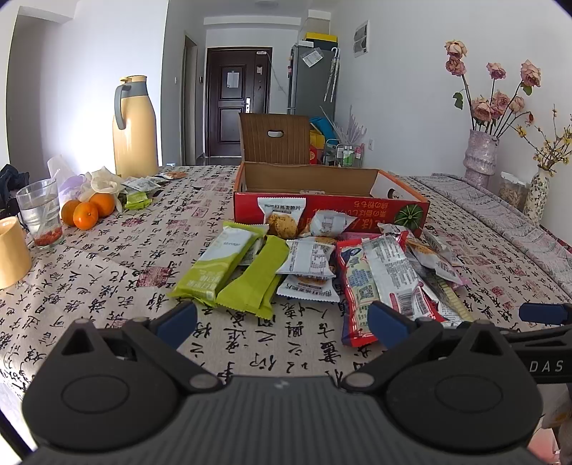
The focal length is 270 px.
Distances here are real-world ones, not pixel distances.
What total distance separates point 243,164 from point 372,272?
0.40m

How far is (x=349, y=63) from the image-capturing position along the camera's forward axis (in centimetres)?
236.3

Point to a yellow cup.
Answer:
[11,250]

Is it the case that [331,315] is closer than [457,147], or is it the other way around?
[331,315]

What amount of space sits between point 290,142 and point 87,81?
2700mm

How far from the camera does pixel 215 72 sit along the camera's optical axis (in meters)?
4.08

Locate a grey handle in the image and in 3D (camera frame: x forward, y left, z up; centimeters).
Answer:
(118, 108), at (54.6, 43.2, 34.0)

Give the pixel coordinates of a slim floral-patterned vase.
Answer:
[538, 195]

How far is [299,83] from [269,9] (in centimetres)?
185.9

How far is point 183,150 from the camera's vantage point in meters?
3.52

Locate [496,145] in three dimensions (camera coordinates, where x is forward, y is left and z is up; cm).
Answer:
(67.7, -75.4, 32.9)

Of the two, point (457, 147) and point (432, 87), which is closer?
point (457, 147)

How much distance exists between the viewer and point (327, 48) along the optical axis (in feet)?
8.70

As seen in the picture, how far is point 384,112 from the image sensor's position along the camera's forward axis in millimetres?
1749

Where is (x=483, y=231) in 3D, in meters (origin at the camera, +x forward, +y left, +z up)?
(0.487, -0.462, 0.014)

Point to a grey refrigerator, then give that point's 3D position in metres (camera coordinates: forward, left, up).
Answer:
(311,79), at (2.804, -0.344, 1.912)

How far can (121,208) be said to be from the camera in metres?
0.47

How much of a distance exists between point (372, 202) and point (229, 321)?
0.909 feet

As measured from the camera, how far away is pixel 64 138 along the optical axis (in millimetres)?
2286

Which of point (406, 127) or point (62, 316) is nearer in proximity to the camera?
point (62, 316)

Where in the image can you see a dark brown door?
(236,104)

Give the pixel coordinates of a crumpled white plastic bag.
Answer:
(104, 181)

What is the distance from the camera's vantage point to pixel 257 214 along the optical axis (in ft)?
1.28
